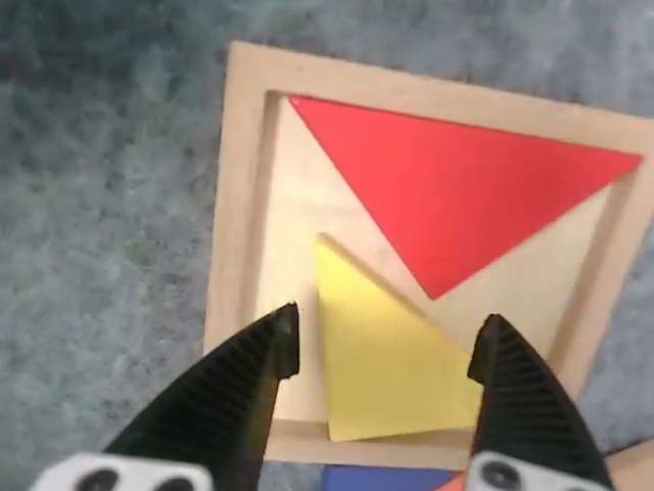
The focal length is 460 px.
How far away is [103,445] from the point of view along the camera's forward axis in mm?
151

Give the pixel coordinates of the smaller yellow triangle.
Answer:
[383,380]

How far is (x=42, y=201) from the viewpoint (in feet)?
0.404

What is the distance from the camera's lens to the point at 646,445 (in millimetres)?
170

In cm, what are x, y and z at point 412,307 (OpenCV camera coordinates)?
(2.8, 2.1, 14.1)

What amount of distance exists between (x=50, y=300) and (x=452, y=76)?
0.417 ft

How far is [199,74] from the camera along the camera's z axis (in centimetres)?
11.7

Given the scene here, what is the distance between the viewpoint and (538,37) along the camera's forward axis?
12.2 cm

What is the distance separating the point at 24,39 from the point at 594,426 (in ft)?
0.705

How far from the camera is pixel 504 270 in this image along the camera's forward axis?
14.2 cm

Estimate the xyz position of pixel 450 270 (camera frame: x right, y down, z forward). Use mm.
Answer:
(38, 9, 137)

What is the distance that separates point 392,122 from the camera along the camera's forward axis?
12.1 cm

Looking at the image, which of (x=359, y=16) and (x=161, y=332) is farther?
(x=161, y=332)

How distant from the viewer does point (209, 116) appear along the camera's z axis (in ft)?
0.396

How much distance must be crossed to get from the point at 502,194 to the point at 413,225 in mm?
26

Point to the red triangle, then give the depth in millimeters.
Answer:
(460, 195), 130 millimeters

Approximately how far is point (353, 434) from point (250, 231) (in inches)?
2.94

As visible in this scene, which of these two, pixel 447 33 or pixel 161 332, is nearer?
pixel 447 33
